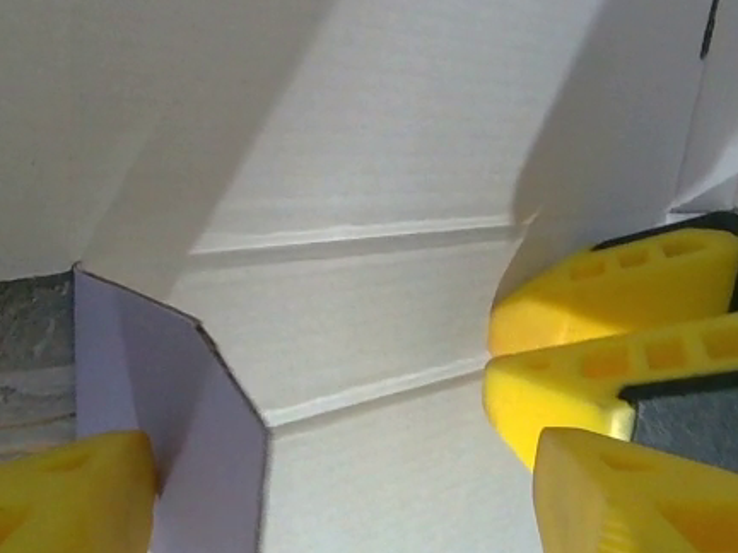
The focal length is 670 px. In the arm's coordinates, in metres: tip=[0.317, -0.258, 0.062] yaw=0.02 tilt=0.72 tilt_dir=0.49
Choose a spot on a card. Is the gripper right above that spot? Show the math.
Card: at (175, 429)
Where the gripper would land: (196, 372)
Gap right in the picture ≈ -0.019 m
Gap up in the picture ≈ 0.007 m, ignoring height (the point only appears below the landing spot because of the viewpoint)
Picture right, in the arm's axes = (cos(yaw), sin(yaw)) = (cos(0.02), sin(0.02)) = (1.000, 0.020)
Picture up, in the arm's axes = (-sin(yaw), cos(yaw)) = (-0.020, 1.000)
Move = gap right × picture right + gap up × picture up = -0.019 × (1.000, 0.020) + 0.007 × (-0.020, 1.000) = (-0.019, 0.007) m
Target = tip + move = (0.317, -0.258) + (-0.019, 0.007) = (0.298, -0.251) m
Length of the move = √((-0.019)² + 0.007²) = 0.02025 m
Lined up (within 0.02 m)? 0.02025 ≥ 0.02, so no
